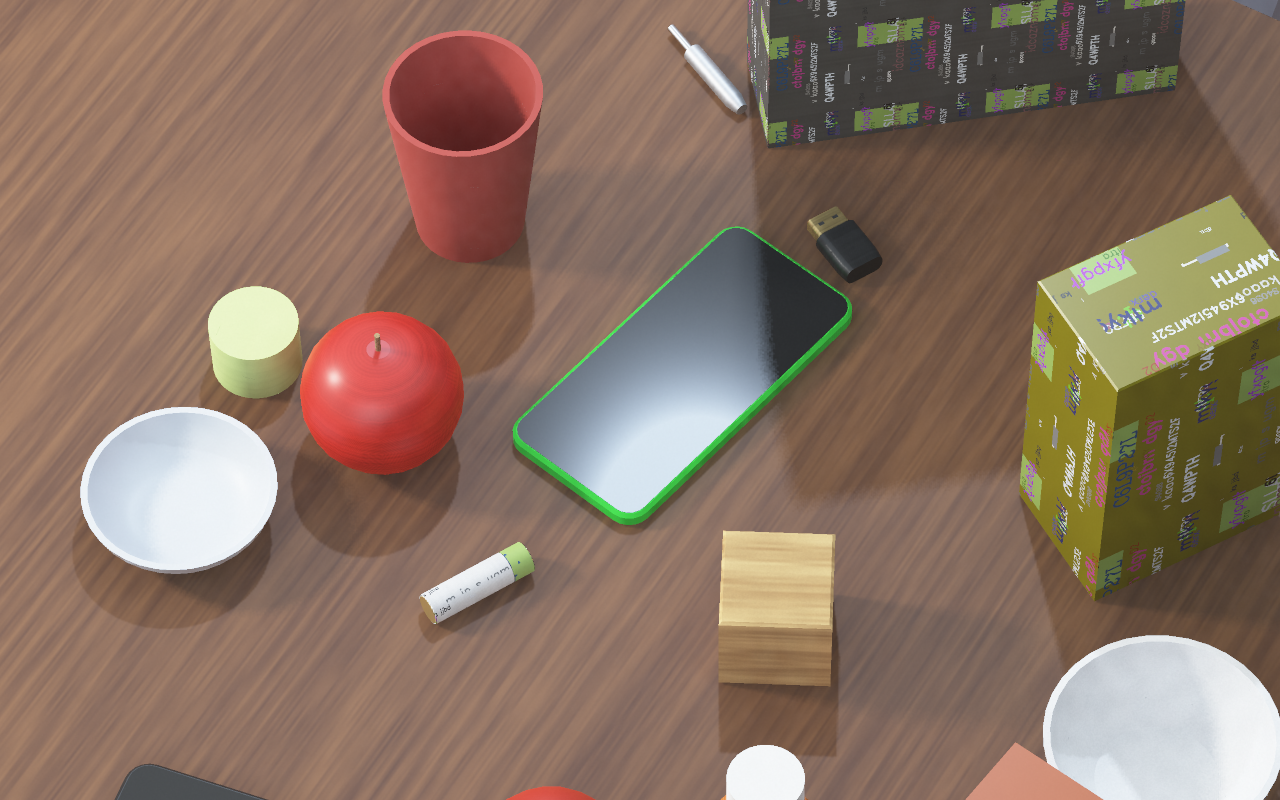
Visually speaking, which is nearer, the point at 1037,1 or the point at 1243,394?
the point at 1243,394

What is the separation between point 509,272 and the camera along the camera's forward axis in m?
2.36

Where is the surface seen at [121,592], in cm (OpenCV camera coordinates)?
(-22.3, 8.3, 226.7)

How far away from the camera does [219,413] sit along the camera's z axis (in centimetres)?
229.3

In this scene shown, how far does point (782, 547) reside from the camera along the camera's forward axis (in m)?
2.22

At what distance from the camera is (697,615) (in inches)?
88.85

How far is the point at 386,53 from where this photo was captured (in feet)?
7.99

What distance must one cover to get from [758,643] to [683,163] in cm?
28.3

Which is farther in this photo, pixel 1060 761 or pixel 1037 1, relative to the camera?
pixel 1037 1

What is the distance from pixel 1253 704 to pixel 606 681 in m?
0.27

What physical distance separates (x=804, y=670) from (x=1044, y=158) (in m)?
0.30

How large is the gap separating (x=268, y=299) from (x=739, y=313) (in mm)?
209

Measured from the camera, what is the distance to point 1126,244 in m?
2.17

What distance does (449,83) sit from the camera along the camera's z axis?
2.34 meters

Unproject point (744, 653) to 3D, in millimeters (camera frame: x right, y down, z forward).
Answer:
(44, 107, 2216)

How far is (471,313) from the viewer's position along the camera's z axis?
2.35 metres
